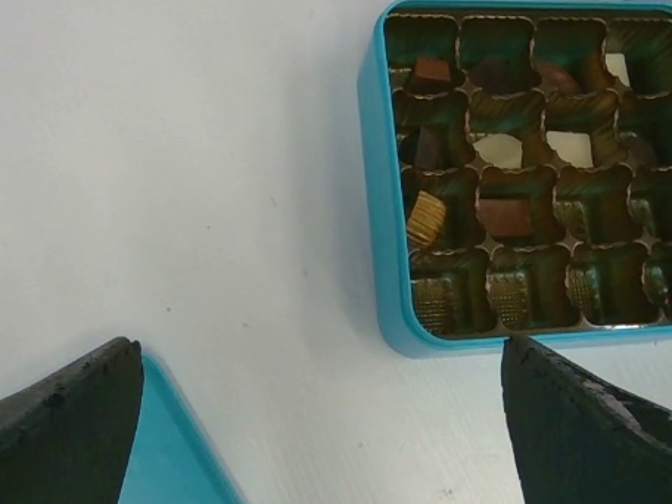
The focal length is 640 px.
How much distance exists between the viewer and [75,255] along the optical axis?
335mm

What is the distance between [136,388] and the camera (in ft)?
0.465

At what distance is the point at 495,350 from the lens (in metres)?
0.308

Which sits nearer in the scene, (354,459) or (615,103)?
(354,459)

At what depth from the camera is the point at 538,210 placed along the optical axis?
347 millimetres

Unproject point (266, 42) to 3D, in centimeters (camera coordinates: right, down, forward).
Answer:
(-4.2, -12.4, 37.9)

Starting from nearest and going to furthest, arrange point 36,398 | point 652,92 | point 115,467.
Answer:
point 36,398
point 115,467
point 652,92

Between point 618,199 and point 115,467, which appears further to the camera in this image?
point 618,199

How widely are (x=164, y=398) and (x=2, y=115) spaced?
0.180m

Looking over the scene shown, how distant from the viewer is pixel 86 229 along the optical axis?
0.339 m

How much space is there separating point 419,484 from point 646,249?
0.169m

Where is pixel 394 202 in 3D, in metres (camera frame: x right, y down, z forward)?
(0.028, -0.024, 0.312)

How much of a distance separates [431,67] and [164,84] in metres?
0.151

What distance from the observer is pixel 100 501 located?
118mm

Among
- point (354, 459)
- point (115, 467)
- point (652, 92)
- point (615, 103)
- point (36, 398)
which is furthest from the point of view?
point (652, 92)

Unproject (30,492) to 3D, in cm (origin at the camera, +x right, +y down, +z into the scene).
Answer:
(-4.4, 3.5, 9.0)

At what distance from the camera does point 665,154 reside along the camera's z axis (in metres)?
0.367

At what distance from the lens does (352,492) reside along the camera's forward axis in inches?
12.79

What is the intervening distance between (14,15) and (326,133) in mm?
190

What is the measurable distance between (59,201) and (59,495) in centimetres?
27.1

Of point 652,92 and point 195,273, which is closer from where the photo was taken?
point 195,273

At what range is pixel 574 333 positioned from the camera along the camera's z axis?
30.2 centimetres

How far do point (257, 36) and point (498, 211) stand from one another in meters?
0.175
